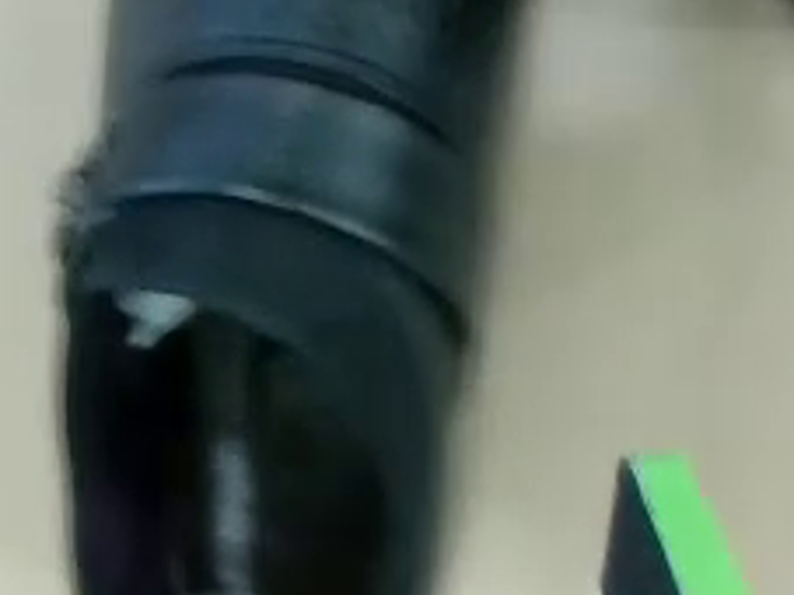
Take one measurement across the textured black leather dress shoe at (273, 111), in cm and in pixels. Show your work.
Actual size ≈ 6.7 cm
Endpoints: (105, 87), (489, 143)
Size in pixels = √((489 − 105)² + (143 − 87)²) = 388 px
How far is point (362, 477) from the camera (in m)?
0.205
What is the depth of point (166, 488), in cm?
22.0
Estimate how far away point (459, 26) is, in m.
0.215
